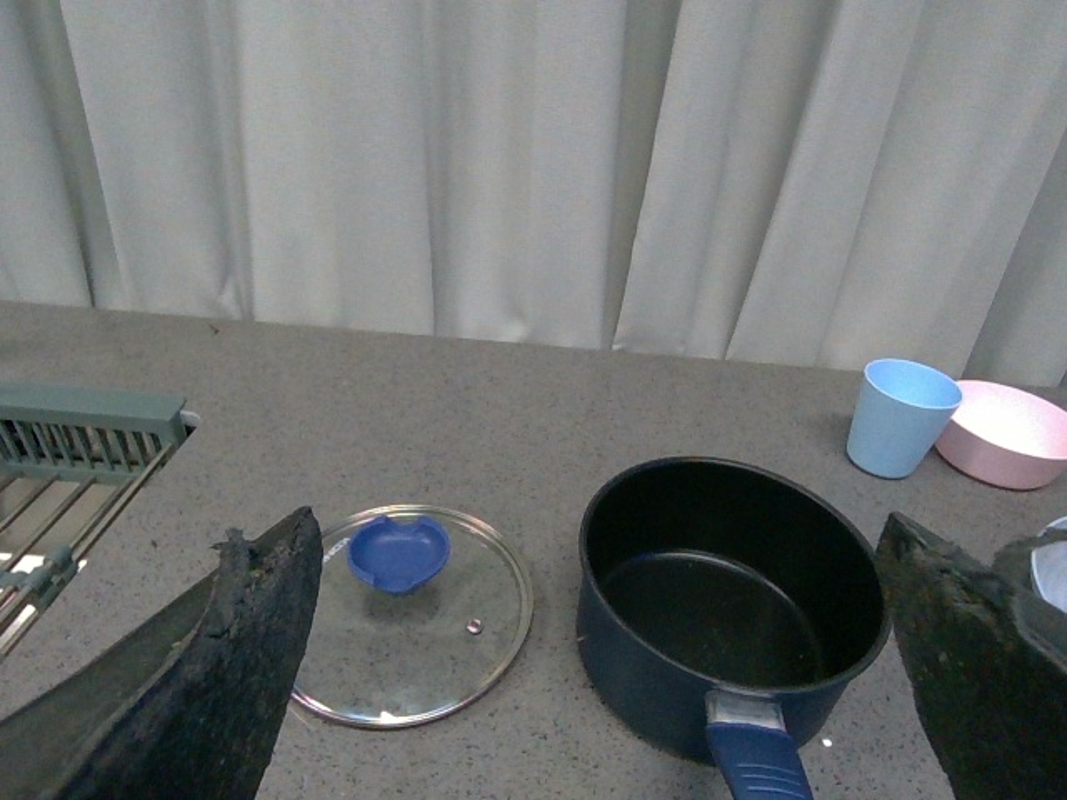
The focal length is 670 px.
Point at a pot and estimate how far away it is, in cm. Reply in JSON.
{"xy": [731, 607], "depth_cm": 43.3}
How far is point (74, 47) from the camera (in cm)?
58.6
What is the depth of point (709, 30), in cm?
54.7
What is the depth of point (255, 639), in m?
0.078
